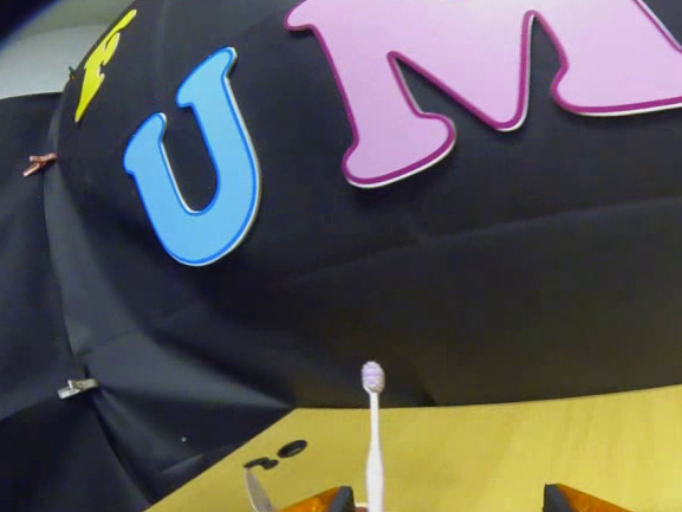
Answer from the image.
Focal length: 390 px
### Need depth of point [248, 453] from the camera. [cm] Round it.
It's 57 cm away.

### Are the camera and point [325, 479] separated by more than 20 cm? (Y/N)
Y

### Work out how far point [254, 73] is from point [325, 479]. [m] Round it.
Roughly 0.58 m in a straight line.

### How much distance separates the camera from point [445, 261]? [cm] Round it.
The camera is 39 cm from point [445, 261].

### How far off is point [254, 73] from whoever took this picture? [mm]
Depth: 418 mm.

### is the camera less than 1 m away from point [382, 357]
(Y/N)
Y

